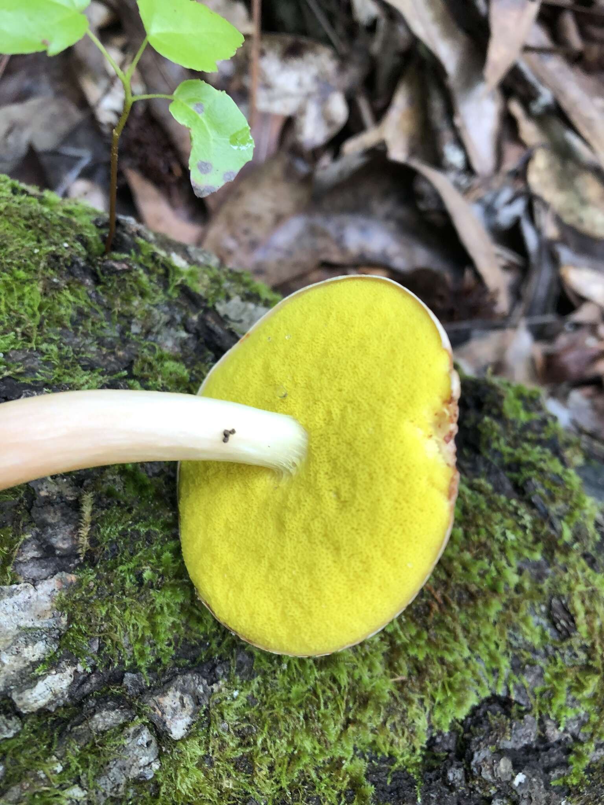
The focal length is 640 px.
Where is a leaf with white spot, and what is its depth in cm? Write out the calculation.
Pixel: (212, 135)
Edge pixels: (197, 79), (225, 182)
Apparent size = sqrt((225 - 197)^2 + (182 - 79)^2) = 107 px
Actual size: about 2.6 cm
Depth = focal length * actual size / apparent size = 640 * 2.6 / 107 = 15.6 cm
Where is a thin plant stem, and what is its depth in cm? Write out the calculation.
Pixel: (114, 165)
Edge pixels: (106, 254), (127, 83)
Apparent size = sqrt((127 - 106)^2 + (254 - 83)^2) = 172 px
Actual size: about 4.3 cm
Depth = focal length * actual size / apparent size = 640 * 4.3 / 172 = 16.0 cm
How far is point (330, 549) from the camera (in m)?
0.153
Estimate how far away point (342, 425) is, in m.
0.158
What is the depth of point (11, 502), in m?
0.160
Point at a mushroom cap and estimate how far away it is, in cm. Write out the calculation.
Pixel: (346, 476)
Edge pixels: (275, 649), (385, 279)
Apparent size = sqrt((385 - 275)^2 + (649 - 279)^2) = 386 px
Actual size: about 9.4 cm
Depth = focal length * actual size / apparent size = 640 * 9.4 / 386 = 15.6 cm
